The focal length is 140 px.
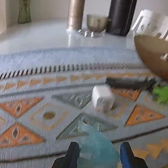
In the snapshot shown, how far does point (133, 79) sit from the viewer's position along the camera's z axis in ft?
1.009

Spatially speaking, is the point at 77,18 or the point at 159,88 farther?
the point at 77,18

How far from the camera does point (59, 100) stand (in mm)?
227

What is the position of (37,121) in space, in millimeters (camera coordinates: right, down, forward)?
(-66, 50, 188)

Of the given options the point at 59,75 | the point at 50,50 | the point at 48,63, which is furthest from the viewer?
the point at 50,50

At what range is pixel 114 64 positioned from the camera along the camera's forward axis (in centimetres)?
35.9

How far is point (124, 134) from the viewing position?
0.592 feet

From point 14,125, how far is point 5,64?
0.214 metres

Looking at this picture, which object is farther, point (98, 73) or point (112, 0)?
point (112, 0)

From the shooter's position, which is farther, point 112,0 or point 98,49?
point 112,0

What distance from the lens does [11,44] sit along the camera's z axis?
1.491 ft

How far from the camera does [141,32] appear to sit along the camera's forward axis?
2.961ft

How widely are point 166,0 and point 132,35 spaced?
2.474ft

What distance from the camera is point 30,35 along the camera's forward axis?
54.6cm

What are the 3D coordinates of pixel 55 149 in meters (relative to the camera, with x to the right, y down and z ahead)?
(-0.036, 0.077, 0.154)

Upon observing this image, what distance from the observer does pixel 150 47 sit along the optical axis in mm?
420

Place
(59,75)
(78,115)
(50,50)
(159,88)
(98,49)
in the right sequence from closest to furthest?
(78,115) < (159,88) < (59,75) < (50,50) < (98,49)

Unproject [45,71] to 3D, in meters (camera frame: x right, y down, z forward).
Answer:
(-0.082, -0.029, 0.301)

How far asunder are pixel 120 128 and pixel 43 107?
11.9 cm

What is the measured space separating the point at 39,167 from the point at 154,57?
27.8 centimetres

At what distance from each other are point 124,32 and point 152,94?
0.448 m

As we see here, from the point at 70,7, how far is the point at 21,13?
430 millimetres

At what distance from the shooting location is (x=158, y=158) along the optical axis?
14.8cm
